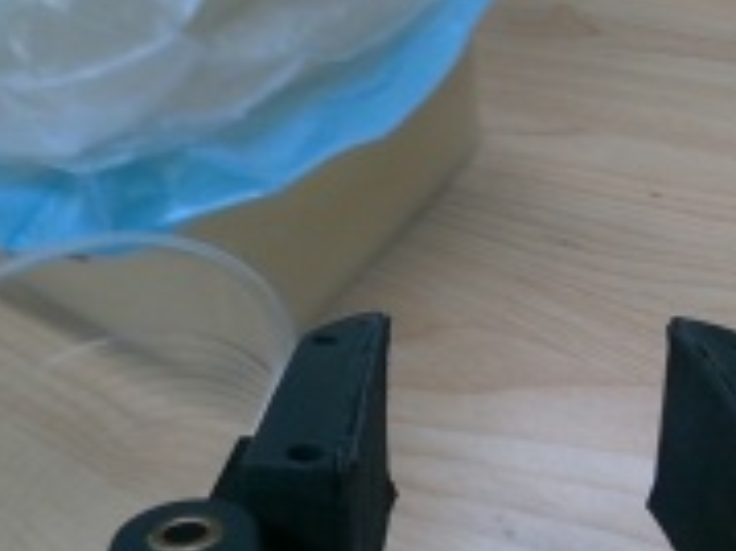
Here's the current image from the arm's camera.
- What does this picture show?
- It shows two black gripper fingers over a light wood-grain surface, with a clear tube beside them and a tan box-like object topped with blue and translucent plastic-looking material.
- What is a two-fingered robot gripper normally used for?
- It is normally used for grasping and moving objects.
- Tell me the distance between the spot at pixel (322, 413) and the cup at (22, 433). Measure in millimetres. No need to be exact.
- Between the spot at pixel (322, 413) and the cup at (22, 433), the distance is 202 mm.
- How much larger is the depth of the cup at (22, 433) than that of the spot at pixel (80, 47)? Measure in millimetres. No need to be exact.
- The depth gap between the spot at pixel (80, 47) and the farther cup at (22, 433) is 97 mm.
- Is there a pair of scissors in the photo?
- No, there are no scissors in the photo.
